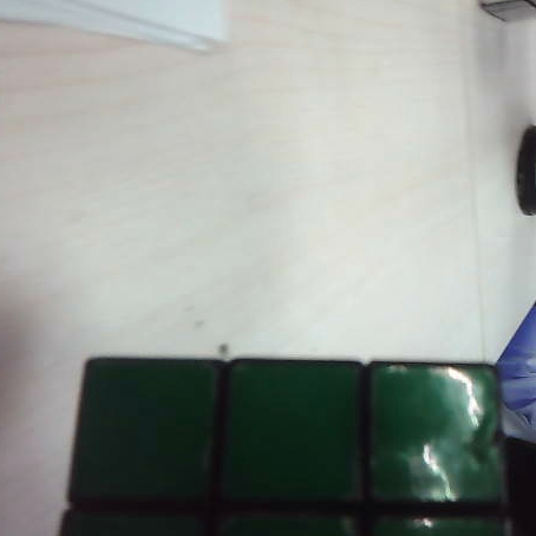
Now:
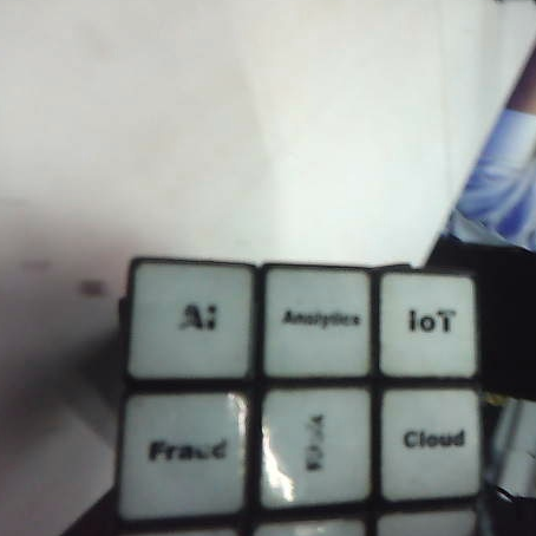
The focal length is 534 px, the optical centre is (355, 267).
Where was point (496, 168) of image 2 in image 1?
[533, 361]
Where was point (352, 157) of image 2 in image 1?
[397, 311]
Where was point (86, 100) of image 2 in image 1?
[237, 236]
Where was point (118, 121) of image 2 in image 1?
[251, 251]
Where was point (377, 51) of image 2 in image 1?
[423, 238]
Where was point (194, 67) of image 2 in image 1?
[299, 228]
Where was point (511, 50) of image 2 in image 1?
out of view
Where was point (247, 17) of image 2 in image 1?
[336, 203]
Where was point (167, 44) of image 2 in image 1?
[286, 212]
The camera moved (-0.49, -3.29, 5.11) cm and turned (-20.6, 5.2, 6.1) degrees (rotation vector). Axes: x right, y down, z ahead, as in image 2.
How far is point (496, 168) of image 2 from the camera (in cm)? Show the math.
In image 1: (533, 361)
Lens distortion: small
Without the rotation = (533, 361) rotated by (20.6, -5.2, -6.1) degrees = (480, 150)
Parallax in y = 150 − 168 = -18 px
Pixels from centre = 150 − 267 = -117 px
Depth = (focal length × move down − pixels from centre × move ahead) ÷ parallax = (534 × (-3.29) − (-117) × 5.11) ÷ (-18) = (-1756.86 − (-597.87)) ÷ (-18) = -1158.99 ÷ (-18) = 64.4 cm
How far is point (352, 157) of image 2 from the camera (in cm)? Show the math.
In image 1: (397, 311)
Lens distortion: small
Without the rotation = (397, 311) rotated by (20.6, -5.2, -6.1) degrees = (343, 113)
Parallax in y = 113 − 157 = -44 px
Pixels from centre = 113 − 267 = -154 px
Depth = (focal length × move down − pixels from centre × move ahead) ÷ parallax = (534 × (-3.29) − (-154) × 5.11) ÷ (-44) = (-1756.86 − (-786.94)) ÷ (-44) = -969.92 ÷ (-44) = 22.0 cm
